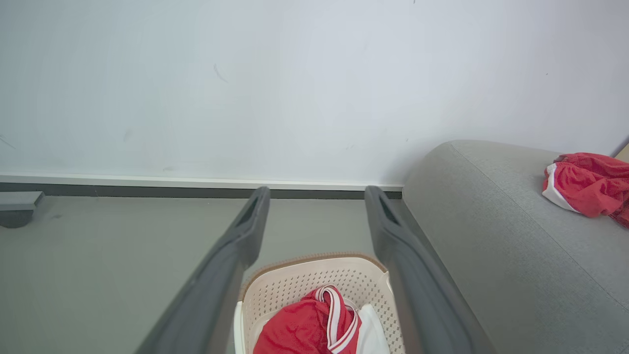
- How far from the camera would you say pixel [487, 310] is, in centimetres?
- 47.7 cm
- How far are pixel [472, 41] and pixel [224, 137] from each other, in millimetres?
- 694 mm
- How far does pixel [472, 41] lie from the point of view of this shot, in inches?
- 23.8 in
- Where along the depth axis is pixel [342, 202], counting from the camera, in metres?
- 0.841 m
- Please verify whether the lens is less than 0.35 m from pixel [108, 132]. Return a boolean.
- false
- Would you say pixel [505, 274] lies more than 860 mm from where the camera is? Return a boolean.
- false
